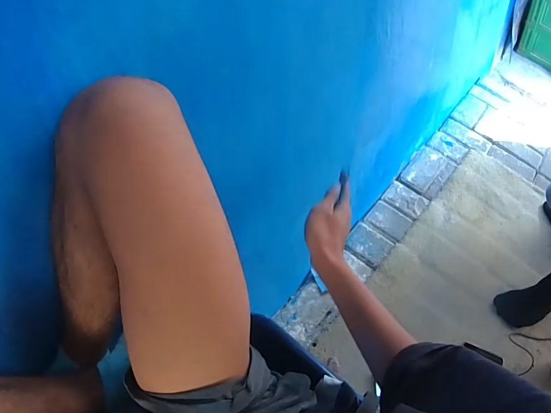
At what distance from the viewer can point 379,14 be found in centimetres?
66.1

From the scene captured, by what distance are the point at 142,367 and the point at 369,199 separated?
915mm

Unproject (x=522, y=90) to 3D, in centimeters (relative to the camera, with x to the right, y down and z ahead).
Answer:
(131.7, -66.3, 167.0)

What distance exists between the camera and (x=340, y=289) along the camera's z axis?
46.1cm

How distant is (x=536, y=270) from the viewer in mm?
986

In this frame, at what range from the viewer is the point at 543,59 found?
1.721 m

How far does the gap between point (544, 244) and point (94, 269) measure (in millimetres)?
1296

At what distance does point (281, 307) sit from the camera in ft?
3.431

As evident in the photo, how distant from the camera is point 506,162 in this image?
50.09 inches

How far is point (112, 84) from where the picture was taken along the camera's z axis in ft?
0.894

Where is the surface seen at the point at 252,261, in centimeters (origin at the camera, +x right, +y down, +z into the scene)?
(-4.9, 11.4, 78.2)

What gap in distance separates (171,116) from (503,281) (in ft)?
3.564

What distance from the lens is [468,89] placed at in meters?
1.485

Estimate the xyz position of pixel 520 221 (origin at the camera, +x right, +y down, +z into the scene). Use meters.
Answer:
(0.856, 0.032, 1.133)

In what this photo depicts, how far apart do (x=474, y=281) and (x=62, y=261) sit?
1.070m

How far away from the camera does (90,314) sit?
0.398 metres
